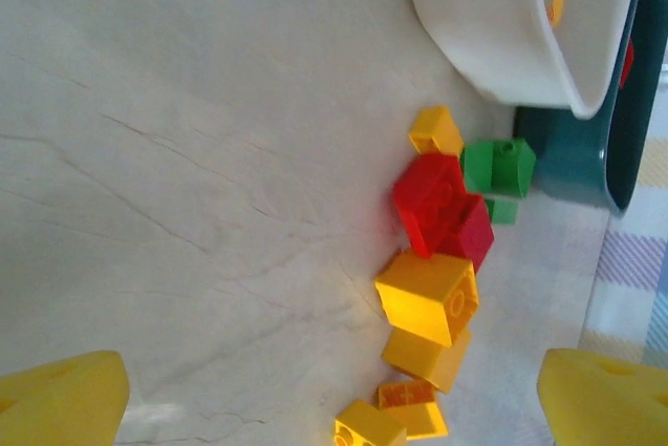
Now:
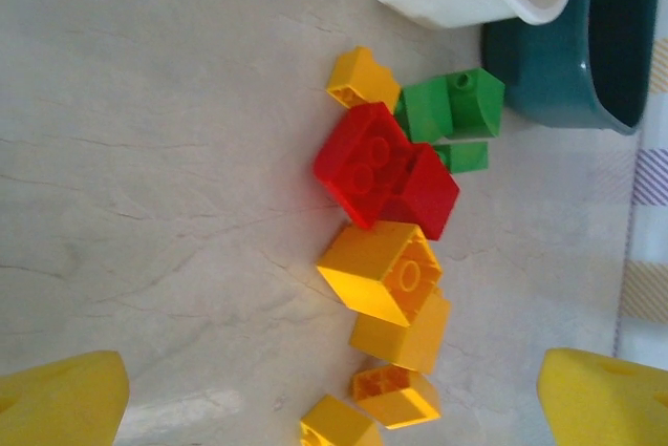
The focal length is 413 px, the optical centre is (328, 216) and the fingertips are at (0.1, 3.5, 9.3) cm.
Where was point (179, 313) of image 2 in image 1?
[275, 302]
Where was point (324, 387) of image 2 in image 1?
[357, 392]
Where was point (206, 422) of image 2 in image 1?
[272, 403]
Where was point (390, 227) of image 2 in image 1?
[447, 259]
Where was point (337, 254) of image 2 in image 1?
[395, 275]
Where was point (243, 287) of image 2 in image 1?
[321, 289]
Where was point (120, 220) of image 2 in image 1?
[254, 214]
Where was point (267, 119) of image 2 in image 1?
[365, 150]
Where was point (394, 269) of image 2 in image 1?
[451, 295]
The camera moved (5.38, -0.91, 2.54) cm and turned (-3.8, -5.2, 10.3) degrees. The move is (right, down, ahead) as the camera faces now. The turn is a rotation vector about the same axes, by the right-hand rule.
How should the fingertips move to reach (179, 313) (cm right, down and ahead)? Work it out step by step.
Same point in image 1: (275, 302)
Lens distortion: small
Without the rotation = (275, 302) rotated by (3.8, 5.2, -10.3) degrees = (326, 278)
Shift in x = 326 - 179 = 147 px
Pixels from centre = 326 - 328 = -2 px
Depth = (focal length · move right - pixels from centre · move ahead) / shift = (413 · 5.38 - (-2) · 2.54) / 147 = (2221.94 - (-5.08)) / 147 = 2227.02 / 147 = 15.1 cm
Right of the camera = (x - centre x) · depth / focal length = (179 - 328) · 15.1 / 413 = -5.4 cm
Down from the camera = (y - centre y) · depth / focal length = (313 - 216) · 15.1 / 413 = 3.5 cm
Offset = (right, down, depth) - fingertips = (-5.4, 3.5, 15.1) - (0.1, 3.5, 9.3) = (-5.5, 0.0, 5.8) cm
Would the fingertips close on that exact spot? no
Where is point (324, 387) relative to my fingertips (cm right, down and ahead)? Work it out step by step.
Same point in image 1: (357, 392)
Lens distortion: small
Without the rotation = (357, 392) rotated by (3.8, 5.2, -10.3) degrees = (422, 352)
Shift in x = 422 - 324 = 98 px
Pixels from centre = 422 - 328 = 94 px
Depth = (focal length · move right - pixels from centre · move ahead) / shift = (413 · 5.38 - 94 · 2.54) / 98 = (2221.94 - 238.76) / 98 = 1983.18 / 98 = 20.2 cm
Right of the camera = (x - centre x) · depth / focal length = (324 - 328) · 20.2 / 413 = -0.2 cm
Down from the camera = (y - centre y) · depth / focal length = (387 - 216) · 20.2 / 413 = 8.4 cm
Offset = (right, down, depth) - fingertips = (-0.2, 8.4, 20.2) - (0.1, 3.5, 9.3) = (-0.3, 4.9, 10.9) cm
Would the fingertips close on that exact spot? no
